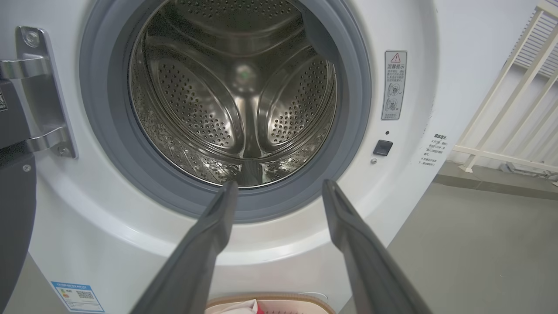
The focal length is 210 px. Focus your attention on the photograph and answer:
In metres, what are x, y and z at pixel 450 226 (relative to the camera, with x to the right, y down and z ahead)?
(0.886, 0.307, 1.069)

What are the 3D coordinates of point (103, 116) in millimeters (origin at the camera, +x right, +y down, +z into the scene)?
(-203, -59, 234)

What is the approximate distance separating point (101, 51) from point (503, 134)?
1.96 m

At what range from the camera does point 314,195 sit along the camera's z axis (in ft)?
1.07

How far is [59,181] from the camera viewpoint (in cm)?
26.3

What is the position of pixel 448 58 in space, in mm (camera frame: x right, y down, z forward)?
(179, -117, 216)

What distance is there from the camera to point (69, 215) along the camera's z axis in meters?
0.29

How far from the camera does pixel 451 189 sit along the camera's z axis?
131.7cm

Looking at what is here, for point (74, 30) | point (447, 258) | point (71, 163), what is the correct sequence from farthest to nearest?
point (447, 258) > point (71, 163) > point (74, 30)

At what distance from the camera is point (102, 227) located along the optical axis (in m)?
0.30

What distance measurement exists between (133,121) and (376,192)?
356mm

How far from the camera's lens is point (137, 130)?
0.29 m

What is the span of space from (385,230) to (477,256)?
102.2cm

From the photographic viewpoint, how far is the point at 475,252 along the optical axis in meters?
0.98

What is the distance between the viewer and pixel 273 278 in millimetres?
412

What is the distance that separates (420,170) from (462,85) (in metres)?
0.12

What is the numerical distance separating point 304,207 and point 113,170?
0.916ft

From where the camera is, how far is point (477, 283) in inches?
31.91

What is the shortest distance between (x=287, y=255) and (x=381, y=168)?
0.22 m

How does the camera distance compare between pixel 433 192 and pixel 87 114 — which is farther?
pixel 433 192

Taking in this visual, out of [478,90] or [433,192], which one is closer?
[478,90]

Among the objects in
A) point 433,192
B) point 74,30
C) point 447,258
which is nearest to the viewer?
point 74,30
